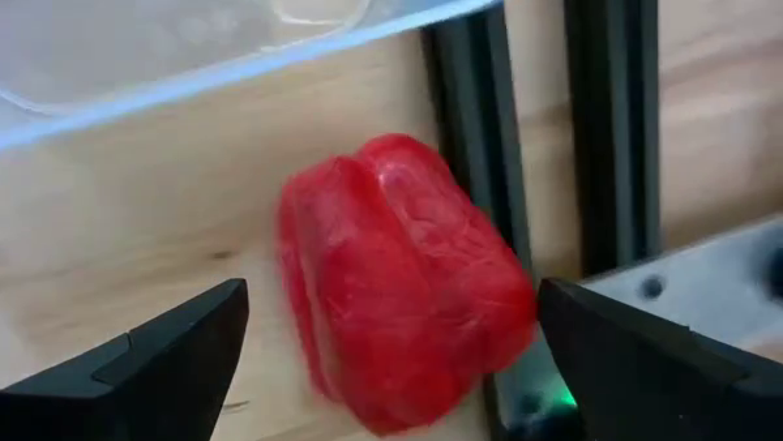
If y increases upward from the bottom of the image, is the y of the black rail at (470, 142) minus the y of the red pepper at (398, 285) positive or negative? Format: JSON
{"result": "positive"}

Which of the black rail at (470, 142) or the red pepper at (398, 285) has the larger y coordinate if y increases upward in the image? Format: JSON
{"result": "the black rail"}

